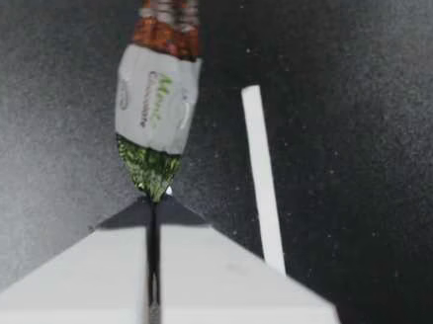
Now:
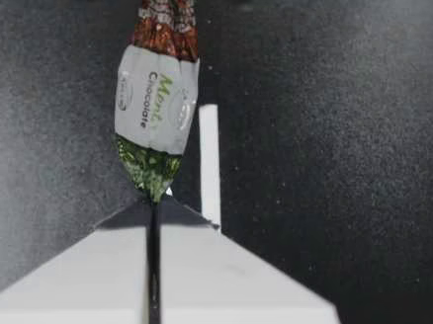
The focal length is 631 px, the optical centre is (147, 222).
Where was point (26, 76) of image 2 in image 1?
[72, 86]
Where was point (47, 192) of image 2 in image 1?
[103, 191]
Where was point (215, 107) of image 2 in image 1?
[257, 87]
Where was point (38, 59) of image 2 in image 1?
[81, 69]
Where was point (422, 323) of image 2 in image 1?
out of view
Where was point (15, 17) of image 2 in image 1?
[56, 33]
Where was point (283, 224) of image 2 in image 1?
[340, 193]
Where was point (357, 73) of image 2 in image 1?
[399, 33]
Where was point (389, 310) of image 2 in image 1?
out of view
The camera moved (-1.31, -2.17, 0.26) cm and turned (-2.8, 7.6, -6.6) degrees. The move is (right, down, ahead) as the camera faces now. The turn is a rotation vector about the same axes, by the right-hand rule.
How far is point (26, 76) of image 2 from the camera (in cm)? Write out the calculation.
In image 1: (72, 86)
Lens distortion: small
Corrected for the turn = (72, 86) rotated by (2.8, -7.6, 6.6) degrees = (3, 37)
Disparity in y = 37 - 76 = -39 px
Pixels from centre = 37 - 222 = -185 px
Depth = (focal length * move down - pixels from centre * move ahead) / disparity = (631 * (-2.17) - (-185) * 0.26) / (-39) = (-1369.27 - (-48.1)) / (-39) = -1321.17 / (-39) = 33.9 cm
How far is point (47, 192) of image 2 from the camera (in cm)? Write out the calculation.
In image 1: (103, 191)
Lens distortion: small
Corrected for the turn = (103, 191) rotated by (2.8, -7.6, 6.6) degrees = (23, 149)
Disparity in y = 149 - 192 = -43 px
Pixels from centre = 149 - 222 = -73 px
Depth = (focal length * move down - pixels from centre * move ahead) / disparity = (631 * (-2.17) - (-73) * 0.26) / (-43) = (-1369.27 - (-18.98)) / (-43) = -1350.29 / (-43) = 31.4 cm
